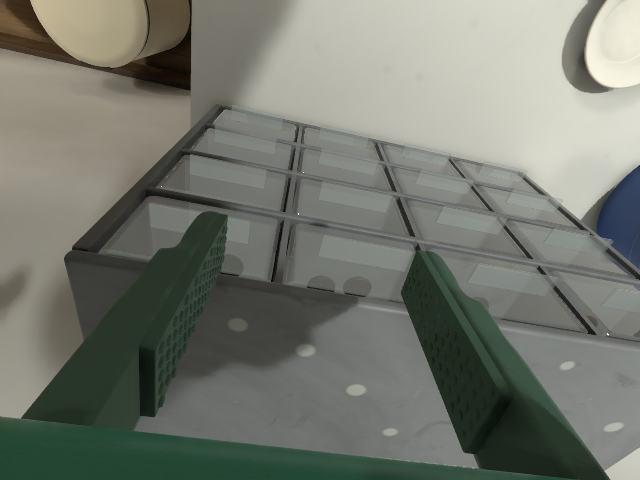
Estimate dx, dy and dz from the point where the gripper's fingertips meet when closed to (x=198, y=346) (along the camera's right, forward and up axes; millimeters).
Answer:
(-69, 55, -57)

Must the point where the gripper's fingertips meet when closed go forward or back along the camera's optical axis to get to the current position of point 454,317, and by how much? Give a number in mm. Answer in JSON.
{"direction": "back", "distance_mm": 42}

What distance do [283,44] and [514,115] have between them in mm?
283

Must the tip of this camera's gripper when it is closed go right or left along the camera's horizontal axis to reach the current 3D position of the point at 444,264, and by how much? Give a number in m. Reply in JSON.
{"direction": "right", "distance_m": 0.047}

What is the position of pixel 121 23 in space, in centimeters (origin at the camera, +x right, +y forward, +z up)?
(-44.0, 77.5, 47.9)

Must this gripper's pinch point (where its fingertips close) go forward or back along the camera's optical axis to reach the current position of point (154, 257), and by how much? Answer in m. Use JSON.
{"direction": "back", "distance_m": 0.050}

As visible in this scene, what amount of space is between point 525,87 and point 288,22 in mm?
277

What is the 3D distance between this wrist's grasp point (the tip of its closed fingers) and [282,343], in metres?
0.079

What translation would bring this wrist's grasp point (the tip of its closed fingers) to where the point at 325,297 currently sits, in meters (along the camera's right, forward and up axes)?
(0.003, 0.035, -0.026)

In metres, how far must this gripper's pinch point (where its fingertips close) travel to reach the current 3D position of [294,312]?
0.054

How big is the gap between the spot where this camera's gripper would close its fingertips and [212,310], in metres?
0.076

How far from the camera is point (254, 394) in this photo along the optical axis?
22.8 cm

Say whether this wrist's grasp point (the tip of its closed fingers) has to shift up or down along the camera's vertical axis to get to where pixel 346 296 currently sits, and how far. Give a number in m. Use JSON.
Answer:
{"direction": "down", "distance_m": 0.026}

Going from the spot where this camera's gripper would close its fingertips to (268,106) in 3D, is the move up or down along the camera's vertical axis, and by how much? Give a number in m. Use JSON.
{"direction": "up", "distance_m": 0.162}

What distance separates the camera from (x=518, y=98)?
0.410 meters

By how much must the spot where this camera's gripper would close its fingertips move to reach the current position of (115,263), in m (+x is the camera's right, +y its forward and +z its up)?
(-0.098, 0.023, -0.007)

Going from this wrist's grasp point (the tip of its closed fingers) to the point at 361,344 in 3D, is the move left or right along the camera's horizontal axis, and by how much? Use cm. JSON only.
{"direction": "right", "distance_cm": 2.4}

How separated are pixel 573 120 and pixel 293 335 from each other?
0.442m

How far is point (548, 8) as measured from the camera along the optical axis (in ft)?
1.183

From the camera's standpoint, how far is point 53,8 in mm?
756
